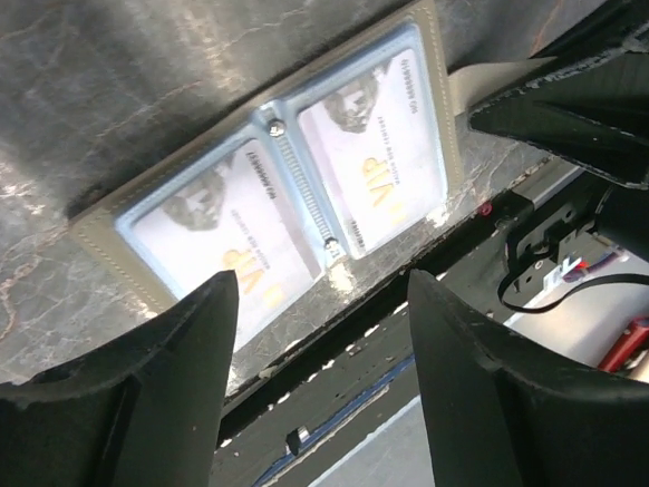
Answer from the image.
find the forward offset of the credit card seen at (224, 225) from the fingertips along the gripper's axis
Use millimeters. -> ~35 mm.
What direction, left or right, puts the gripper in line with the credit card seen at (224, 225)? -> Left.
